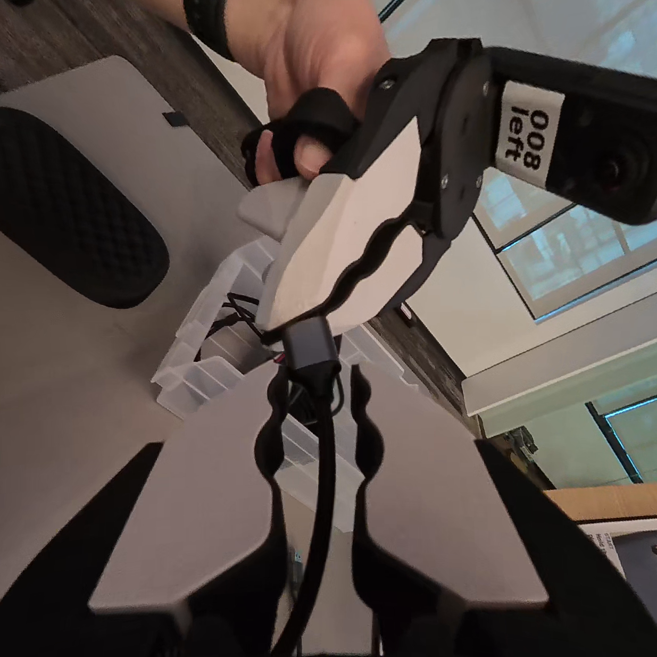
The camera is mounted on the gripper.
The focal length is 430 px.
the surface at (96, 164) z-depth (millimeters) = 468
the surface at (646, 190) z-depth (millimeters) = 169
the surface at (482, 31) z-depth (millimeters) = 2494
